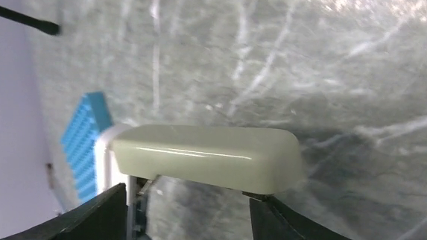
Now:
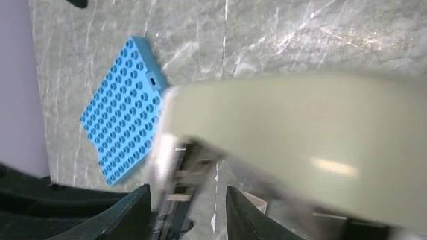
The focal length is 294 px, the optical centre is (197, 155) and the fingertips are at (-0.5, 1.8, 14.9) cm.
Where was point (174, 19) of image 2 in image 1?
[120, 90]
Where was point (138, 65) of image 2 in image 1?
[92, 125]
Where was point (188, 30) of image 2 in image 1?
[130, 107]
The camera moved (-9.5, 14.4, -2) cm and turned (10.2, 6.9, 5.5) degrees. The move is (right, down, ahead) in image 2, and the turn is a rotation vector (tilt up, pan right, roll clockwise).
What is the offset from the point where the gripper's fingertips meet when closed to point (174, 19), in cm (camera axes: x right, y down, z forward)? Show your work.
Match in image 1: (120, 90)
Lens distortion: small
Corrected for the turn = (120, 90) rotated by (-10.2, -6.9, -5.5) degrees = (79, 151)
Parallax in y = 151 - 19 = 132 px
Pixels from centre = 151 - 155 = -4 px
Depth = (focal length · move down - pixels from centre · move ahead) / parallax = (294 · 14.4 - (-4) · (-2)) / 132 = (4233.6 - 8) / 132 = 4225.6 / 132 = 32.0 cm
Right of the camera = (x - centre x) · depth / focal length = (174 - 197) · 32.0 / 294 = -2.5 cm
Down from the camera = (y - centre y) · depth / focal length = (19 - 155) · 32.0 / 294 = -14.8 cm
From the fingertips = (right, down, depth) - fingertips = (-2.5, -14.8, 32.0) - (-0.5, 1.8, 14.9) = (-2.0, -16.6, 17.1) cm
Between the fingers? no
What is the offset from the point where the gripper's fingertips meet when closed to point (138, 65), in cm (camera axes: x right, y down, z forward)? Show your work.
Match in image 1: (92, 125)
Lens distortion: small
Corrected for the turn = (92, 125) rotated by (-10.2, -6.9, -5.5) degrees = (50, 190)
Parallax in y = 190 - 65 = 125 px
Pixels from centre = 190 - 155 = 35 px
Depth = (focal length · move down - pixels from centre · move ahead) / parallax = (294 · 14.4 - 35 · (-2)) / 125 = (4233.6 - (-70)) / 125 = 4303.6 / 125 = 34.4 cm
Right of the camera = (x - centre x) · depth / focal length = (138 - 197) · 34.4 / 294 = -6.9 cm
Down from the camera = (y - centre y) · depth / focal length = (65 - 155) · 34.4 / 294 = -10.5 cm
From the fingertips = (right, down, depth) - fingertips = (-6.9, -10.5, 34.4) - (-0.5, 1.8, 14.9) = (-6.4, -12.3, 19.5) cm
Between the fingers? no
